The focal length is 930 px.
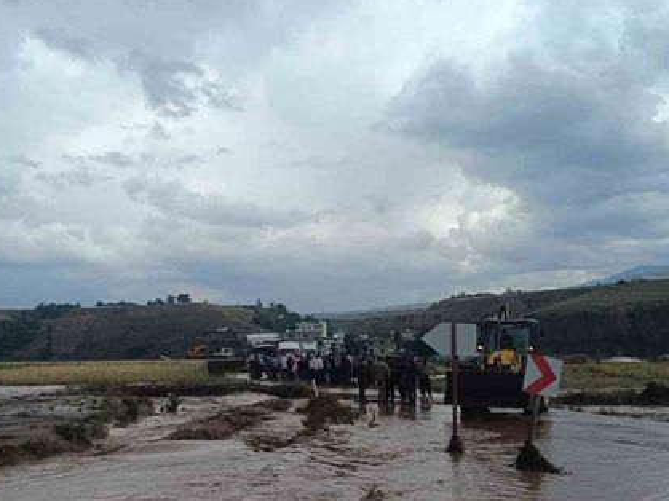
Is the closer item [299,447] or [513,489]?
[513,489]

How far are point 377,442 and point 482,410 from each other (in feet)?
27.5

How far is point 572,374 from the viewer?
52526 millimetres

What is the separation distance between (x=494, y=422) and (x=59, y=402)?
17454 mm

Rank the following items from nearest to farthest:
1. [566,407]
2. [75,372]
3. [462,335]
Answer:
[462,335] → [566,407] → [75,372]

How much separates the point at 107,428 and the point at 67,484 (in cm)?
985

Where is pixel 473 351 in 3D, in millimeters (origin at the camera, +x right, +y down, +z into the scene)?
(2594, 1898, 17389)

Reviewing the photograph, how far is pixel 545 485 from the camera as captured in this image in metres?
14.0

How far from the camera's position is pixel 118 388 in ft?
142

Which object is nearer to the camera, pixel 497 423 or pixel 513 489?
pixel 513 489

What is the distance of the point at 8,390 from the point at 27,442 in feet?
99.7

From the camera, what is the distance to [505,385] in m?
24.7

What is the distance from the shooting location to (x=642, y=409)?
31203mm

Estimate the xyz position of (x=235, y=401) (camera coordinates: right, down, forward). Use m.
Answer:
(-3.85, 5.87, 35.95)

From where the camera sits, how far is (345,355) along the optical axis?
45682 millimetres

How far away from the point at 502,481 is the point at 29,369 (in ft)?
205

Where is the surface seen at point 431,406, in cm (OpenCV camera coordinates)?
(327, 524, 3126)

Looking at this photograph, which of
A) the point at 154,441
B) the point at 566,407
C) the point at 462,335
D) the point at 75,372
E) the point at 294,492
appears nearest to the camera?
the point at 294,492

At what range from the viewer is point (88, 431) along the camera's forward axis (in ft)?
70.5

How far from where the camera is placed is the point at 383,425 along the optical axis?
24.0 meters

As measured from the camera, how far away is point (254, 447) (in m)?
18.7

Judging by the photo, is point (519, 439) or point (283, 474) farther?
point (519, 439)

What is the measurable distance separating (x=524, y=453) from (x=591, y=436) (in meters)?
6.51
